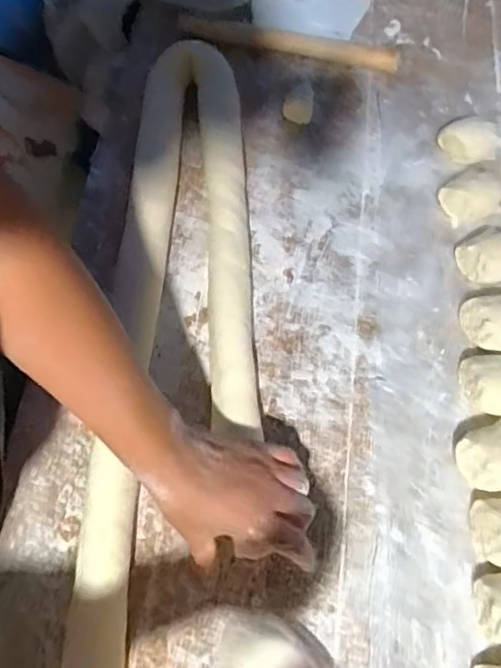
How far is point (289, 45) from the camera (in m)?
0.691
